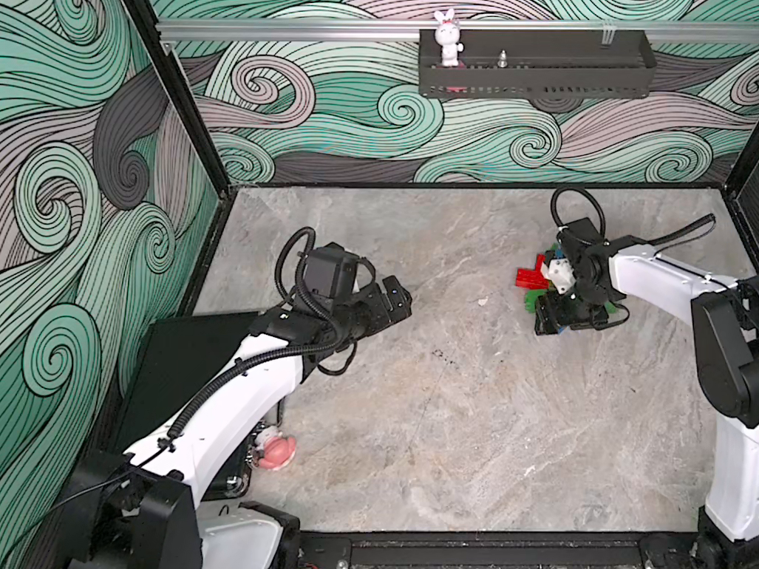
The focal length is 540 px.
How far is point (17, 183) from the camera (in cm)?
69.3
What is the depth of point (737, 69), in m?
1.054
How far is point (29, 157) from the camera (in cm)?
71.2
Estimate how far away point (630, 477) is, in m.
0.828
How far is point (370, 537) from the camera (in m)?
0.780
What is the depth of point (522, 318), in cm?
101.4
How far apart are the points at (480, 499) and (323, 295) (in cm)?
41.5
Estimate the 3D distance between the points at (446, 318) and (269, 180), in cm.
56.7
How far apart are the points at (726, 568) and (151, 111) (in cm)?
114.7
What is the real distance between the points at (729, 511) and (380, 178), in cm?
91.7
